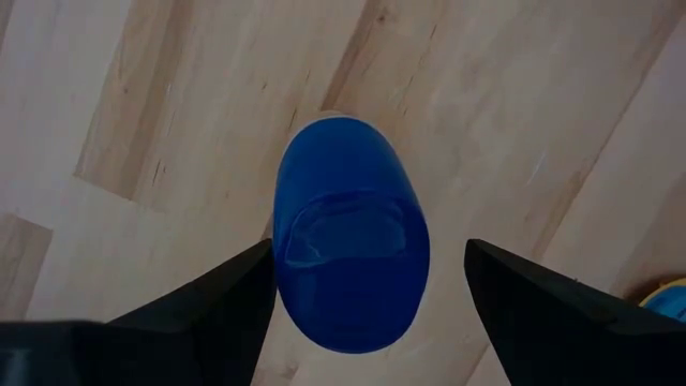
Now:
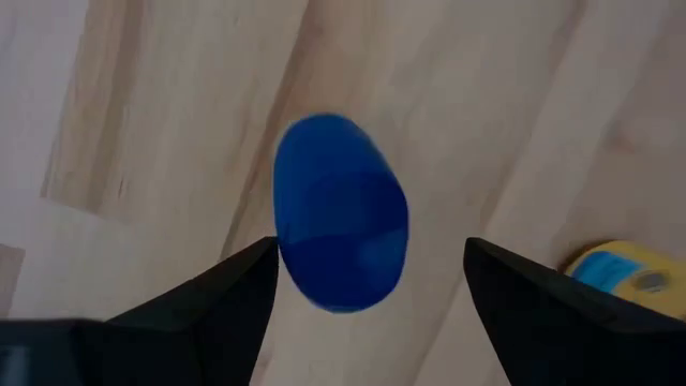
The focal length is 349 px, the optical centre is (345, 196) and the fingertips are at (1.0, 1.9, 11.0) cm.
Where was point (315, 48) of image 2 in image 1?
[378, 33]
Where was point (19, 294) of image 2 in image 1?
[43, 280]
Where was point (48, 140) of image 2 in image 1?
[88, 115]
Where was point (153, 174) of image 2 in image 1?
[191, 161]
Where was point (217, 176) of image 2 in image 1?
[256, 168]
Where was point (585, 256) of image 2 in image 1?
[661, 290]
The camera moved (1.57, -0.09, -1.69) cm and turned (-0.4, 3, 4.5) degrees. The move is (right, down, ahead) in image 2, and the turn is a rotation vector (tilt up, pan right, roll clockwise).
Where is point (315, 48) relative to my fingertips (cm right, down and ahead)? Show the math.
In image 1: (378, 33)
Lens distortion: small
Corrected for the turn = (378, 33) rotated by (0.4, -3, -4.5) degrees = (347, 29)
Parallax in x = 347 − 315 = 32 px
Pixels from centre = 347 − 345 = 2 px
Depth = (focal length × move right − pixels from centre × move ahead) / parallax = (349 × 1.57 − 2 × (-1.69)) / 32 = (547.93 − (-3.38)) / 32 = 551.31 / 32 = 17.2 cm
Right of the camera = (x − centre x) × depth / focal length = (315 − 345) × 17.2 / 349 = -1.5 cm
Down from the camera = (y − centre y) × depth / focal length = (48 − 196) × 17.2 / 349 = -7.3 cm
From the fingertips = (right, down, depth) − fingertips = (-1.5, -7.3, 17.2) − (1.0, 1.9, 11.0) = (-2.5, -9.2, 6.2) cm
Between the fingers? no
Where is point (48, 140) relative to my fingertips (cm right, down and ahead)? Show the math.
In image 1: (88, 115)
Lens distortion: small
Corrected for the turn = (88, 115) rotated by (0.4, -3, -4.5) degrees = (52, 131)
Parallax in y = 131 − 140 = -9 px, too small to triangulate
Depth by eye ≈ 16.8 cm
Right of the camera ≈ -14.5 cm
Down from the camera ≈ -2.7 cm
From the fingertips = (right, down, depth) − fingertips = (-14.5, -2.7, 16.8) − (1.0, 1.9, 11.0) = (-15.5, -4.6, 5.8) cm
Between the fingers? no
